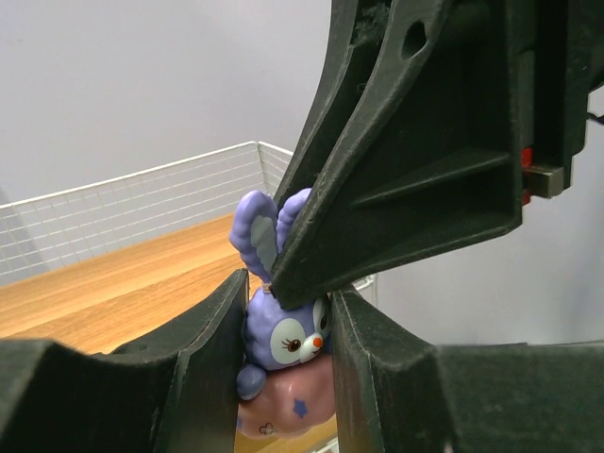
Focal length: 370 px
Q: How far back from the lens is the spot at pixel column 468, row 244, in m?
A: 0.116m.
Q: Which is closest to the camera between the spot at pixel column 51, row 89 and the spot at pixel column 347, row 235?
A: The spot at pixel column 347, row 235.
Q: At what distance from the camera does the spot at pixel column 354, row 258 appear, in m?
A: 0.116m.
Q: At what distance from the camera does the spot at pixel column 282, row 231 appear, in m?
A: 0.117m.
Q: Is it the spot at pixel column 198, row 270 or the spot at pixel column 320, row 323 that's closer to the camera?
A: The spot at pixel column 320, row 323.
Q: How far would I have to move to get from the spot at pixel column 51, row 89 to the spot at pixel column 320, row 323 in a straight line, in m?
A: 0.571m.
